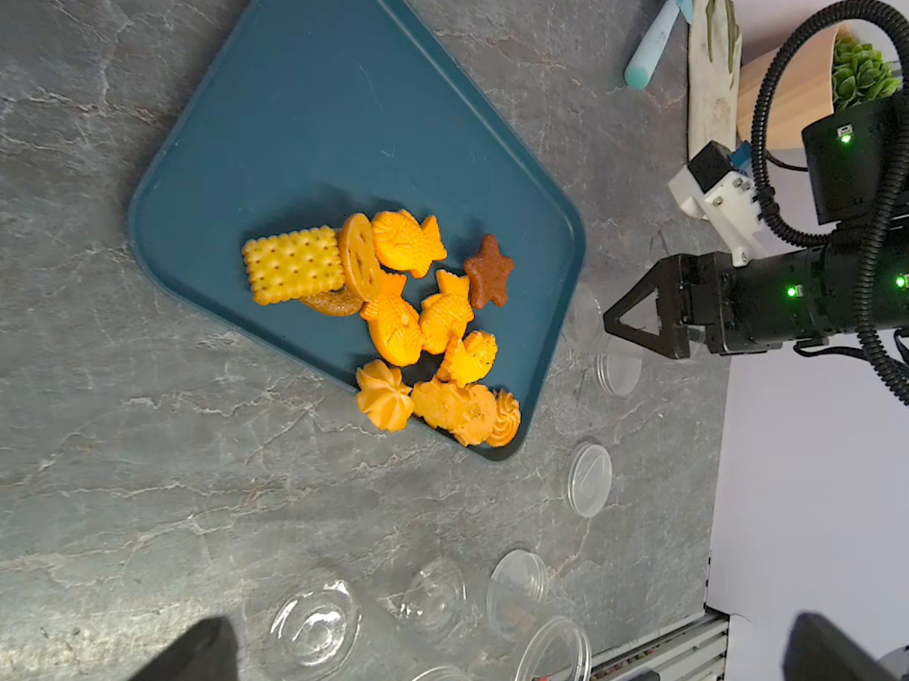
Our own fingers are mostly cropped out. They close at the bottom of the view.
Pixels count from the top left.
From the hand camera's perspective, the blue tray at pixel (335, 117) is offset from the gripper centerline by 0.050 m up.
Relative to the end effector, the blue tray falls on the left.
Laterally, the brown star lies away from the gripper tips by 0.006 m to the left.
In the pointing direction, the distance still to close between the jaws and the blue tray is 0.283 m.
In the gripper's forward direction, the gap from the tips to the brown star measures 0.312 m.
